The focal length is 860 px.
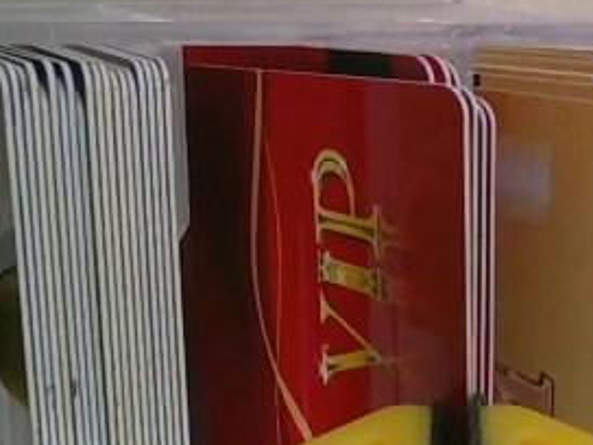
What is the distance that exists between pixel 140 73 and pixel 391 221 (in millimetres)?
32

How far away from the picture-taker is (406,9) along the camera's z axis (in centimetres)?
14.9

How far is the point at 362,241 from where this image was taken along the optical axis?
0.094 m

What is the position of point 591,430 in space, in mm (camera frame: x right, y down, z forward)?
(35, 25, 100)

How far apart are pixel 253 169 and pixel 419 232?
0.083 feet

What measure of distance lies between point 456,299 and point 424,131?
0.017 m

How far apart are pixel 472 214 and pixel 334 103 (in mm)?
21

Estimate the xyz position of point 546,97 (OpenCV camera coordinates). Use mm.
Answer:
(29, -15, 98)

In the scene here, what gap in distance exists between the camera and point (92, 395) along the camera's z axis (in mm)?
104

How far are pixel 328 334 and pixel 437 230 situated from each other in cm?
2.2

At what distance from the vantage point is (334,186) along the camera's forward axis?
9.6cm

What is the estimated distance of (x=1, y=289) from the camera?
10.5 cm

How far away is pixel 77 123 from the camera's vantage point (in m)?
0.096

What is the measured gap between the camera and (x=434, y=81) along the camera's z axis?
86 millimetres

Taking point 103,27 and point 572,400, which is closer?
point 572,400

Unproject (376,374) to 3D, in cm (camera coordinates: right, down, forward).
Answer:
(0.9, 1.7, 9.7)

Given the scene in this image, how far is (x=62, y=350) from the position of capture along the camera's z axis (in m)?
0.102

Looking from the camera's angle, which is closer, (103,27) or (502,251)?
(502,251)

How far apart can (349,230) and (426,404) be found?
0.020 m

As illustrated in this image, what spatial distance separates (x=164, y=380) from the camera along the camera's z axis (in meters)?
0.106
